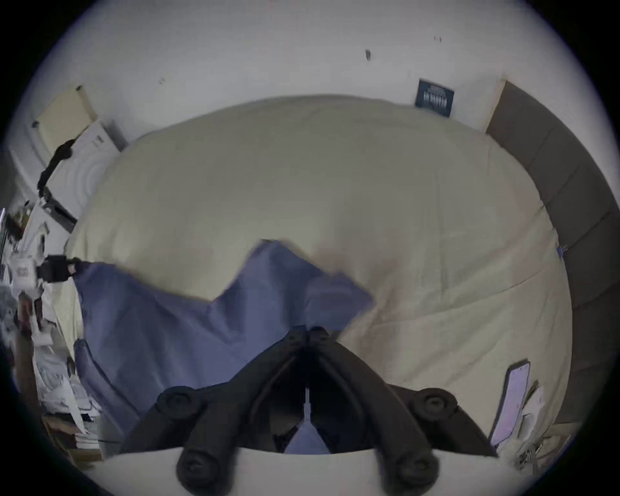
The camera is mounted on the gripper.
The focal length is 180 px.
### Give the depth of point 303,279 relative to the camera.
I'd say 225 mm.

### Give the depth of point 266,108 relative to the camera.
I'd say 520 mm.

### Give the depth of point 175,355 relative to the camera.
I'd say 177 mm.

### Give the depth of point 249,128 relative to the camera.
I'd say 442 mm.

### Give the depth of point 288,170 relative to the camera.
I'd say 324 mm.

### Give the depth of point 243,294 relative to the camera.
I'd say 217 mm.

